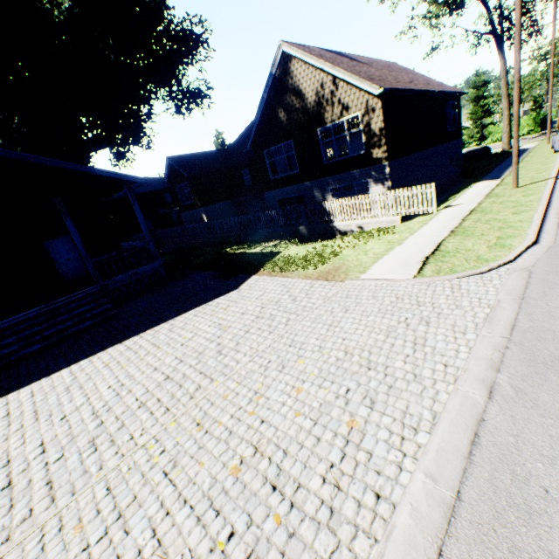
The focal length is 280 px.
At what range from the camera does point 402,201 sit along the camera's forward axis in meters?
13.1

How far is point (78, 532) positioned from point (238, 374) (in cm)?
271

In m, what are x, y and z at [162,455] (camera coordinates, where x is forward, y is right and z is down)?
(3.80, -1.58, 2.39)

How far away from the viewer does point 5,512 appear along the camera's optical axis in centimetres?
362

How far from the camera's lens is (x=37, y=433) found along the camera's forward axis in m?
4.98

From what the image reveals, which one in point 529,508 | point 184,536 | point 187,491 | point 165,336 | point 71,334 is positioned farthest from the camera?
point 71,334

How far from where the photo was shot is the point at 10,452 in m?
4.70

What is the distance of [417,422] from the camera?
329 centimetres

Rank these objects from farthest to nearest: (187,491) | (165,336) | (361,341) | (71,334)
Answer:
(71,334) > (165,336) > (361,341) > (187,491)

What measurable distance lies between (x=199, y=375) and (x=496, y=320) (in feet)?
17.4

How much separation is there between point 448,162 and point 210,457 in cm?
2650

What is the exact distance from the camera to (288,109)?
1792 centimetres

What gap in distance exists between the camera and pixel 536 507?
91.3 inches

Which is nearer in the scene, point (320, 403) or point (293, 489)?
point (293, 489)

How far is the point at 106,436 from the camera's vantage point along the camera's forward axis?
4465 mm

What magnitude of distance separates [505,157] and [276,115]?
20.6 metres

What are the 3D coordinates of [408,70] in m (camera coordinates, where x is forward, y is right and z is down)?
(24.25, 11.18, -18.15)

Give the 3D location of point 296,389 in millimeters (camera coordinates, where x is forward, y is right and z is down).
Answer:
(4273, 260, 1676)

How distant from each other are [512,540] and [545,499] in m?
0.50

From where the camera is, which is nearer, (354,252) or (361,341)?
(361,341)

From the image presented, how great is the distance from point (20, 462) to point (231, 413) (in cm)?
349

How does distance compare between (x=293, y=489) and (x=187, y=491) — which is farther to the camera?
(x=187, y=491)

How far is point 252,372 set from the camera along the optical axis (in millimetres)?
5012
